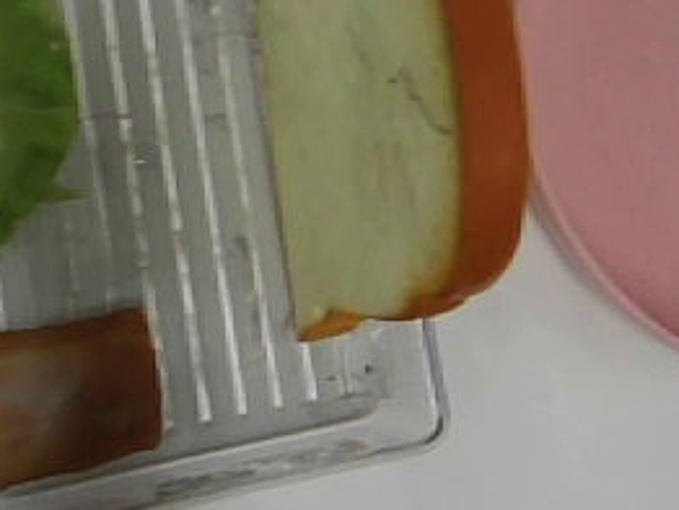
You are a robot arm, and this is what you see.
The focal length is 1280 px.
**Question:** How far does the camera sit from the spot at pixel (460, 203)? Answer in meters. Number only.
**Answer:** 0.282

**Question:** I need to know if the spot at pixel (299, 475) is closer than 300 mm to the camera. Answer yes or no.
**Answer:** No.

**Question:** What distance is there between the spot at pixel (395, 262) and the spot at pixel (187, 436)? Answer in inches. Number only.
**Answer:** 4.3

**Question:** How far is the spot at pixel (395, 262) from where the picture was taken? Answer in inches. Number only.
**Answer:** 12.4

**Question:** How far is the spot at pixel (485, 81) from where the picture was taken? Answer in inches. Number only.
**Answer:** 10.9

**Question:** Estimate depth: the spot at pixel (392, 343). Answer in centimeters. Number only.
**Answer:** 41.0

